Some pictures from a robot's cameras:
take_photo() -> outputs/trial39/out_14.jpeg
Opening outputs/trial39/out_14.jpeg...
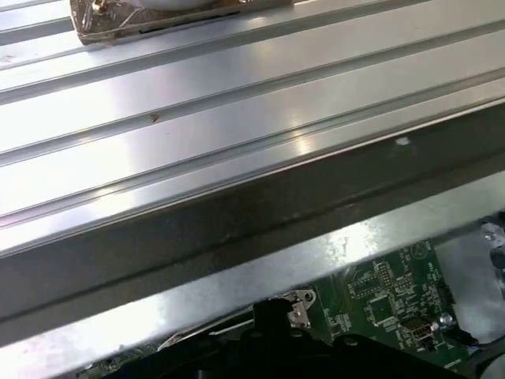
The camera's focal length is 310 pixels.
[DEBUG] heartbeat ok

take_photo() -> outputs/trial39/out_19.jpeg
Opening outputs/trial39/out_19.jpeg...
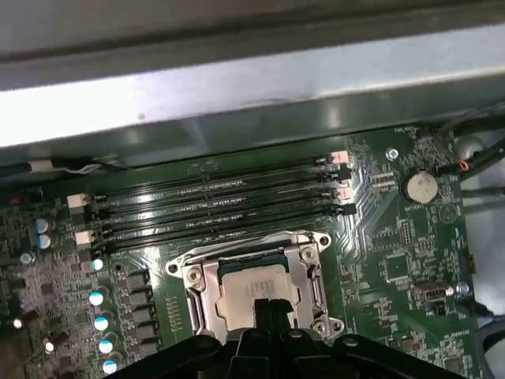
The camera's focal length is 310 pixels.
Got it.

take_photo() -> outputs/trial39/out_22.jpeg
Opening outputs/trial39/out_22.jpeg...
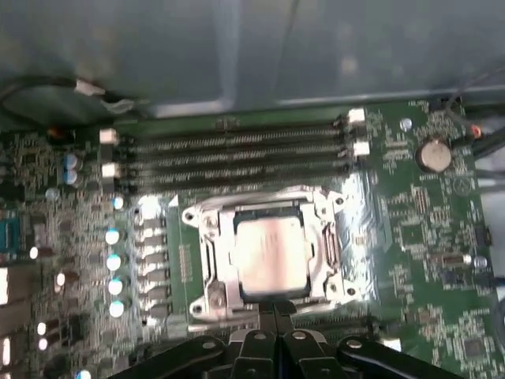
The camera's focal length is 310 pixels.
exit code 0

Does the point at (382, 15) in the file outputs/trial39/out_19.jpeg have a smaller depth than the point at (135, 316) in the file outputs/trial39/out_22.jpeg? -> yes
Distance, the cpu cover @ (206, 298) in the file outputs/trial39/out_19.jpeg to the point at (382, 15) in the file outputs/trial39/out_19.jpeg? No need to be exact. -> 17 centimeters
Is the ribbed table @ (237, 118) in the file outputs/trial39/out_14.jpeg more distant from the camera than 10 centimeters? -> yes
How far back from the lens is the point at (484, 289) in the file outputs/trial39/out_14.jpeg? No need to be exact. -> 23 centimeters
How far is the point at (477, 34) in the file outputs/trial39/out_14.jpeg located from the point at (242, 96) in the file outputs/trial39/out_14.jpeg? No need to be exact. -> 21 centimeters
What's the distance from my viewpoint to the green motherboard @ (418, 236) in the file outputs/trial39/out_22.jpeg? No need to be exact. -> 20 centimeters
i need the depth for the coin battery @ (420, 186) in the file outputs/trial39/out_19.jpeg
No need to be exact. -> 19 centimeters
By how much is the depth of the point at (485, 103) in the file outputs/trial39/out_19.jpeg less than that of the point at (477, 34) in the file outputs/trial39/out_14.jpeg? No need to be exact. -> 9 centimeters
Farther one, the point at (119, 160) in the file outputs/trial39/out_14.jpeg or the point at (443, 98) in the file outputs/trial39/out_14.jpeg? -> the point at (443, 98) in the file outputs/trial39/out_14.jpeg
